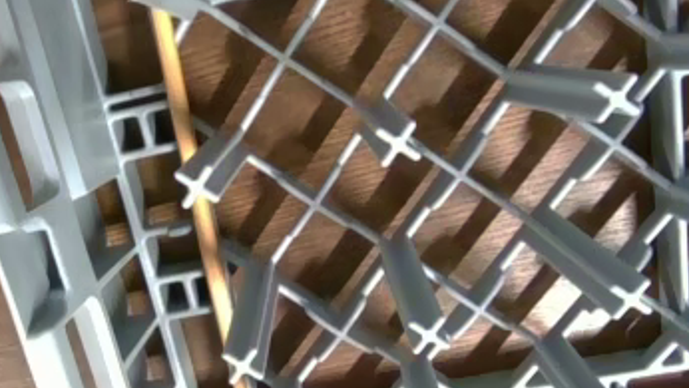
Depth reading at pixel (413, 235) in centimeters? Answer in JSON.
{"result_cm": 25.2}
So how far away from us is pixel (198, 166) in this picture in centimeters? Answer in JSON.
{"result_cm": 17.2}
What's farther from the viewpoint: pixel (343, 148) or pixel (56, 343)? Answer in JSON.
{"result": "pixel (343, 148)"}
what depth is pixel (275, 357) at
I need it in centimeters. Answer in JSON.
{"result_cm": 28.0}
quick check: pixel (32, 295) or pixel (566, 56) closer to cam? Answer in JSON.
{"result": "pixel (32, 295)"}
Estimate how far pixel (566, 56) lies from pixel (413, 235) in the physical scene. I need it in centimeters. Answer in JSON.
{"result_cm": 8.7}
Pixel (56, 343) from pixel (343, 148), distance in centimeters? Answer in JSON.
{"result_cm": 13.5}
